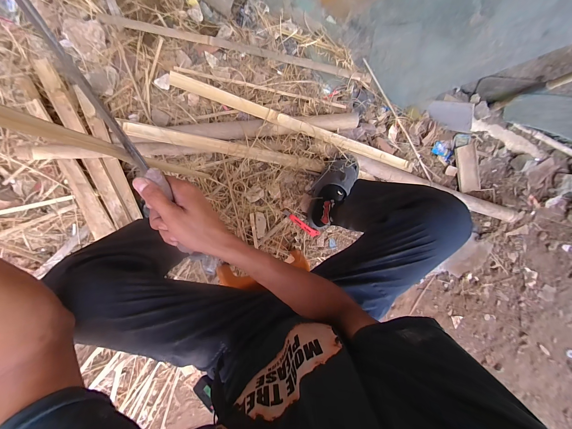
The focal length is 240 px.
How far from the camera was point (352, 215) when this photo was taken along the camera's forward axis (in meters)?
0.653

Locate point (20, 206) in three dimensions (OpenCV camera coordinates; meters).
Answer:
(-0.804, -0.025, 0.727)

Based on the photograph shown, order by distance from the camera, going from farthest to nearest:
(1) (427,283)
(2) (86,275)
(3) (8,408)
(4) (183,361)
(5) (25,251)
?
(1) (427,283)
(5) (25,251)
(4) (183,361)
(2) (86,275)
(3) (8,408)

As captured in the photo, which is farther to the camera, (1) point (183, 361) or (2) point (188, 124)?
(2) point (188, 124)

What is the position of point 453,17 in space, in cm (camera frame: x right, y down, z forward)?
(48.5, -56.9, 69.6)

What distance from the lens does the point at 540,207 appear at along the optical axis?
1.064 m

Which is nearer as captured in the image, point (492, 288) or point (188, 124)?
point (188, 124)

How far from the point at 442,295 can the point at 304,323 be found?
92.2cm

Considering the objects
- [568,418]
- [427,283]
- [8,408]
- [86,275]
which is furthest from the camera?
[568,418]

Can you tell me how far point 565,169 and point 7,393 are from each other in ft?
5.556

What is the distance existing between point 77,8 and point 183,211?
891 mm

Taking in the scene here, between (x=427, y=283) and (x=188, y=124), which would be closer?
(x=188, y=124)

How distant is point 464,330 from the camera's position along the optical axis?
1.049m

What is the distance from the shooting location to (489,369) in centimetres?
108.1

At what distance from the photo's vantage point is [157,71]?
79.6cm

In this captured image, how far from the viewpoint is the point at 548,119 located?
938mm

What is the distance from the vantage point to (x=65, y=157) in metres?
0.692

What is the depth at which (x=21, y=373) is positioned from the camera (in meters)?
0.239

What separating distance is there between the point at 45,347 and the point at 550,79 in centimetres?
137.1

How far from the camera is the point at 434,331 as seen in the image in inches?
12.82

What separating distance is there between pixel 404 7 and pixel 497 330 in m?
1.343

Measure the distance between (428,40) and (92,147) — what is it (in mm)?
968

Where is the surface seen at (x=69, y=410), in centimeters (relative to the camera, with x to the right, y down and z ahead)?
(-21.1, 19.1, 23.4)
